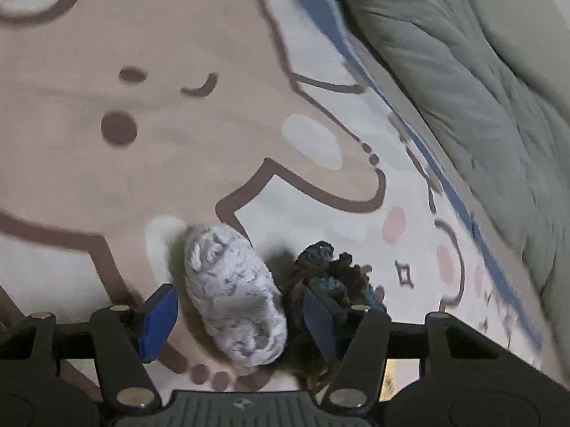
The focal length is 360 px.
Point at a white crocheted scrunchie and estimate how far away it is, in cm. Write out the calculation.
Pixel: (230, 286)
Edges: (201, 227), (268, 363)
Apparent span = √((268 - 201)² + (363 - 227)²) = 152 px
Actual span ≈ 8.2 cm
Depth = focal length · actual span / apparent span = 360 · 8.2 / 152 = 19.4 cm
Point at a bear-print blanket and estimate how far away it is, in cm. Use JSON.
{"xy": [64, 108], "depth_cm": 19.1}
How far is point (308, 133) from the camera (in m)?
0.308
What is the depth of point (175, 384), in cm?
17.3
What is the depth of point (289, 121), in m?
0.301
